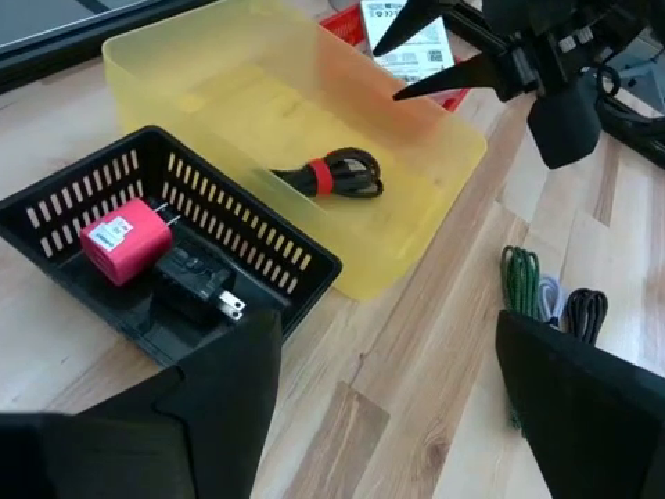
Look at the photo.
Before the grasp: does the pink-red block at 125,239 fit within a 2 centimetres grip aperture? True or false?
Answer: false
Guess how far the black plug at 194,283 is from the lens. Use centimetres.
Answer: 25.8 centimetres
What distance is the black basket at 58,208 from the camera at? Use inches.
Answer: 9.8 inches
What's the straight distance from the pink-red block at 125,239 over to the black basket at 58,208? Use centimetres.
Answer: 3.9 centimetres
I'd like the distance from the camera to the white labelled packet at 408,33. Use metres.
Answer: 0.272 metres
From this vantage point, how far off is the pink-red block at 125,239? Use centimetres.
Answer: 25.7 centimetres
